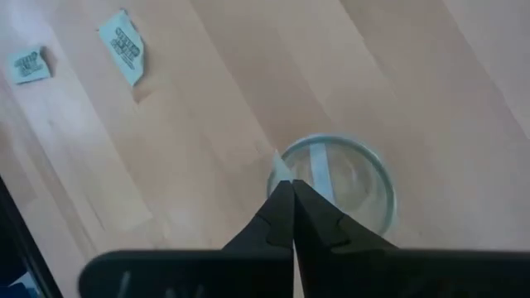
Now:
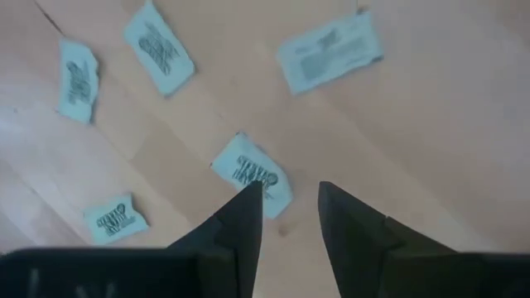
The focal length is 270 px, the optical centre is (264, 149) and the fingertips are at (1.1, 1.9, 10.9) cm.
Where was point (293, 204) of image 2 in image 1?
[145, 78]
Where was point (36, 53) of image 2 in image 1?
out of view
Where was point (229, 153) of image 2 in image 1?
[111, 23]
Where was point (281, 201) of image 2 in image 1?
[137, 72]
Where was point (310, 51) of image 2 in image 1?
out of view
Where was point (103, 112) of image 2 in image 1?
out of view
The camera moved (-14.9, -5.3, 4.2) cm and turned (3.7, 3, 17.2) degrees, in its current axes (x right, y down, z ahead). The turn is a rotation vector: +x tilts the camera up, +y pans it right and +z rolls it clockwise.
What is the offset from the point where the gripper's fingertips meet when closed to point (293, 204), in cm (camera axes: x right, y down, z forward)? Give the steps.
Same point in image 1: (145, 78)
Lens distortion: small
Corrected for the turn = (145, 78) rotated by (-3.7, -3, -17.2) degrees = (116, 135)
Disparity in x = 116 − 293 = -177 px
Pixels from centre = 116 − 264 = -148 px
Depth = (focal length × move right − pixels from centre × move ahead) / disparity = (270 × (-14.9) − (-148) × 4.2) / (-177) = (-4023 − (-621.6)) / (-177) = -3401.4 / (-177) = 19.2 cm
Right of the camera = (x − centre x) × depth / focal length = (293 − 264) × 19.2 / 270 = 2.1 cm
Down from the camera = (y − centre y) × depth / focal length = (204 − 149) × 19.2 / 270 = 3.9 cm
From the fingertips = (right, down, depth) − fingertips = (2.1, 3.9, 19.2) − (1.1, 1.9, 10.9) = (1.0, 2.0, 8.3) cm
If I closed now, would that point be between the fingertips? no
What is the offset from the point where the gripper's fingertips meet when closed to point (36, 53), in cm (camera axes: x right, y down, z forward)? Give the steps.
Same point in image 1: out of view, so can't triangulate
Depth by eye ≈ 22.0 cm
Right of the camera ≈ -18.9 cm
Down from the camera ≈ -7.9 cm
From the fingertips = (right, down, depth) − fingertips = (-18.9, -7.9, 22.0) − (1.1, 1.9, 10.9) = (-20.0, -9.8, 11.1) cm
If I closed now, would that point be between the fingertips? no
